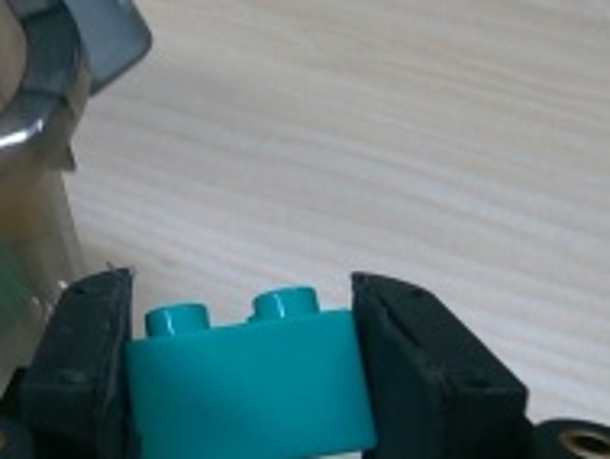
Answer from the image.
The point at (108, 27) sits 6.2 in from the camera.
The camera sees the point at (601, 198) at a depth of 11.2 in.
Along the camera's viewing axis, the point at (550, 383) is 9.5 in out.
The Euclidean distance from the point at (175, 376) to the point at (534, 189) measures 8.8 in.
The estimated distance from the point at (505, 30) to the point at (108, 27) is 8.6 in.
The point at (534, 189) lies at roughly 11.2 in from the camera.
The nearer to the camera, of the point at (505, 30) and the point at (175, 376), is the point at (175, 376).
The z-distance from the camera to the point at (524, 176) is 11.3 in.
